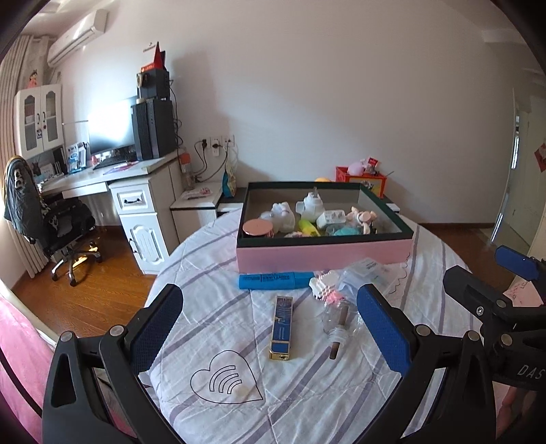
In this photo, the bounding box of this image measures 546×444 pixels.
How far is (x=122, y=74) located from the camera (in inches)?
40.67

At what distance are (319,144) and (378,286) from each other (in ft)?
4.393

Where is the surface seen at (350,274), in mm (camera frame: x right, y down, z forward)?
(92, 56, 217)

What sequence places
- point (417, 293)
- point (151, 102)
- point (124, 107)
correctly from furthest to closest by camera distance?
point (124, 107)
point (151, 102)
point (417, 293)

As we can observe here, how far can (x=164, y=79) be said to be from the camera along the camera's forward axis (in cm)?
99.0

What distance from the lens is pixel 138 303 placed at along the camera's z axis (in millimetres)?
1044

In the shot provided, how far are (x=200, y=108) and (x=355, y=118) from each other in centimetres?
108.7

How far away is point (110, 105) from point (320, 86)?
1.645 meters

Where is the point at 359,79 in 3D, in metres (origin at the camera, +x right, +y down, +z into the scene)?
(0.650, -1.024, 1.123)

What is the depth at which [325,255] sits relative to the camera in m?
0.287

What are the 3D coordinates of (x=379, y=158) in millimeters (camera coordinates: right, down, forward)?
(854, -508, 1395)

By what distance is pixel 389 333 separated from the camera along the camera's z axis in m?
0.068

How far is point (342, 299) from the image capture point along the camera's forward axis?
0.751ft

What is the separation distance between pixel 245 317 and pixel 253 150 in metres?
1.317

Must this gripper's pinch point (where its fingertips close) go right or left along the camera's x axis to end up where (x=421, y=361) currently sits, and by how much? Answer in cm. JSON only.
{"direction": "right", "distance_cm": 5.1}

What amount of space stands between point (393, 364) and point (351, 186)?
0.474 meters

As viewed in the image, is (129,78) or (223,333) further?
(129,78)

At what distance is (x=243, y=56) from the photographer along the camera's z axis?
1066 millimetres

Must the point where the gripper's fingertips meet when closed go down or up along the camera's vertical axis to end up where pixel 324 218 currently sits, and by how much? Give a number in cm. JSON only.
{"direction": "up", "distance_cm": 4.5}

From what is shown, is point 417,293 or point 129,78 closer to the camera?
point 417,293

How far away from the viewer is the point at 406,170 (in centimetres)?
142.6

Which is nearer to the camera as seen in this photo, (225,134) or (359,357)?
(359,357)

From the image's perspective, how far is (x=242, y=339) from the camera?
0.200 m

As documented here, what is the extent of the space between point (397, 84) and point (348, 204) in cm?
142.6

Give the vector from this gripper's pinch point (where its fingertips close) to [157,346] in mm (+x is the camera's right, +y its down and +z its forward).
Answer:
(-49, 19, -58)

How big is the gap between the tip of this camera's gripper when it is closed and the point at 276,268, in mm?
167

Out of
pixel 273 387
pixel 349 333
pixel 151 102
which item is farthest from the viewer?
pixel 151 102
